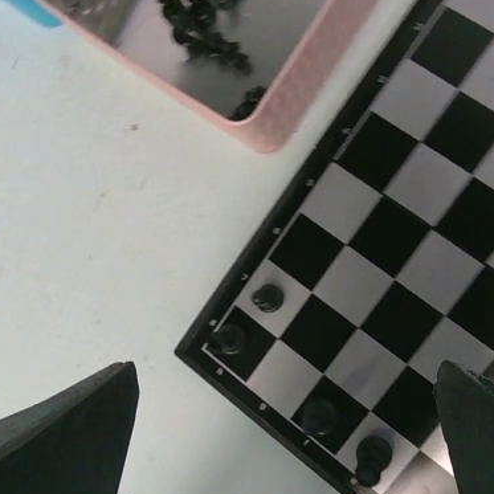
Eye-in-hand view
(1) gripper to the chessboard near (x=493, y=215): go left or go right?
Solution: Right.
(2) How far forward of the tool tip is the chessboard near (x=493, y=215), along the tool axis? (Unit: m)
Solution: 0.119 metres.
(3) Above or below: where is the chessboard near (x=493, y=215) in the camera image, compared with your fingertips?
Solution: Above.
